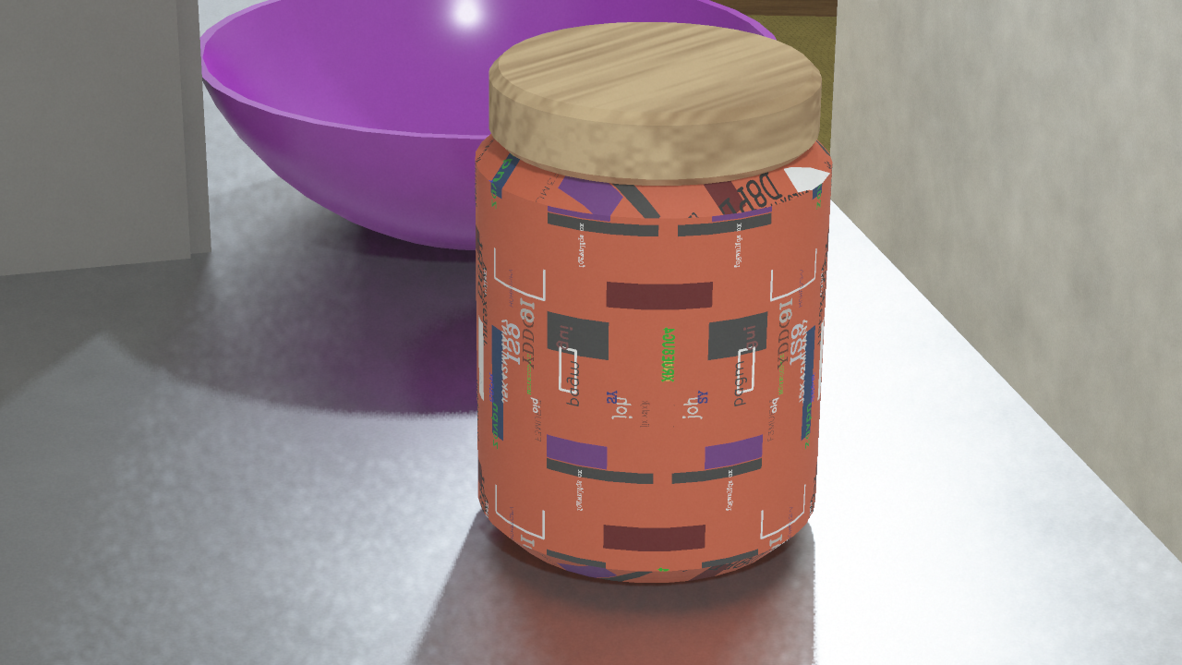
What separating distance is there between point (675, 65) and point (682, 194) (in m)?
0.04

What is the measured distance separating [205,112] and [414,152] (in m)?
0.19

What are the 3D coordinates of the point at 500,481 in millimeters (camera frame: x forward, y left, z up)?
(524, 19, -32)

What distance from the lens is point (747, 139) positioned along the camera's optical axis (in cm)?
48.5

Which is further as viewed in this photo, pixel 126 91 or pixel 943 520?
pixel 126 91

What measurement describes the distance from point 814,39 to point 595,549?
3.75 meters

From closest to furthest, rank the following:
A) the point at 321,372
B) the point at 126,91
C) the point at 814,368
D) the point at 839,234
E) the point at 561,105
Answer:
the point at 561,105
the point at 814,368
the point at 321,372
the point at 126,91
the point at 839,234

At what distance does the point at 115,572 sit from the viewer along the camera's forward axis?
20.60 inches

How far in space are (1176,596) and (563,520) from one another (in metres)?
0.13

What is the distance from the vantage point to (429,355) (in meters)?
0.63

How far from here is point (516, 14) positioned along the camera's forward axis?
0.79 metres

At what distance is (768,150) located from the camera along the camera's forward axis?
489 millimetres

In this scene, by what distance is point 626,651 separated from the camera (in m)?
0.49

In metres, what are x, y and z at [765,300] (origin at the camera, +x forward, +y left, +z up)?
(0.498, -0.035, 0.006)

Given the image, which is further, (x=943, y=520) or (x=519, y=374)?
(x=943, y=520)

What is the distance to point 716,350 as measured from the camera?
49.6 centimetres

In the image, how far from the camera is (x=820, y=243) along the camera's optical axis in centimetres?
50.9
